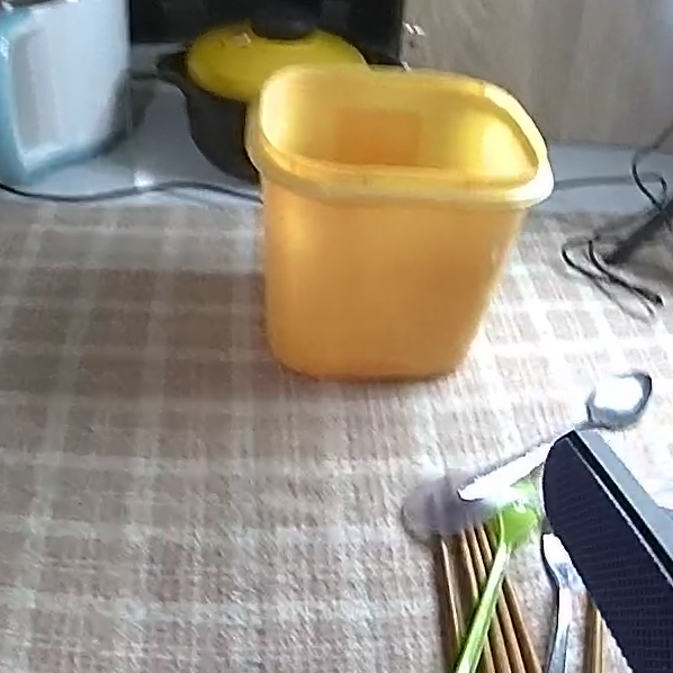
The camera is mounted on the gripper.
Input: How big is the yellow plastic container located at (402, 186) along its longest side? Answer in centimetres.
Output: Around 17.1cm, longest side.
